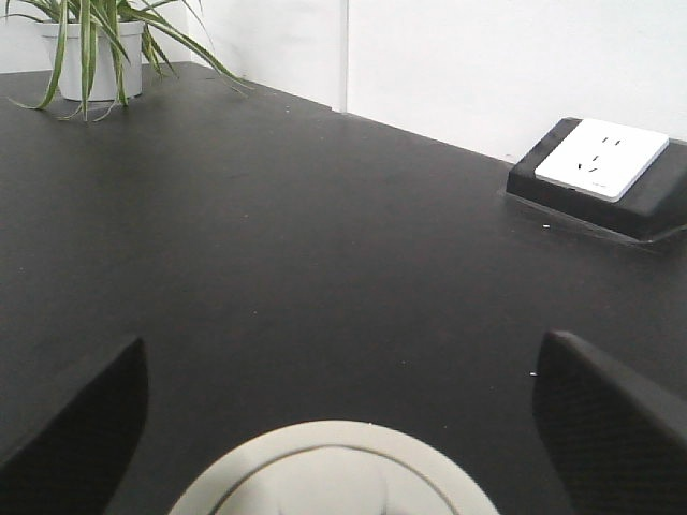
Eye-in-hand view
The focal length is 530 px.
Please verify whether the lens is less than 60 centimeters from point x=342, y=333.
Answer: Yep.
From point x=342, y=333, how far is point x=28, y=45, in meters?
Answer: Just about 1.257 meters.
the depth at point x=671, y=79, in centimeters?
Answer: Its depth is about 48.9 centimeters.
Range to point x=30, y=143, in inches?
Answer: Somewhere near 28.3 inches.
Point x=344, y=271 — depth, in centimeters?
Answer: 40.3 centimeters, roughly.
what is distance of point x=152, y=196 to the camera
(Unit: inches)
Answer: 21.4 inches.
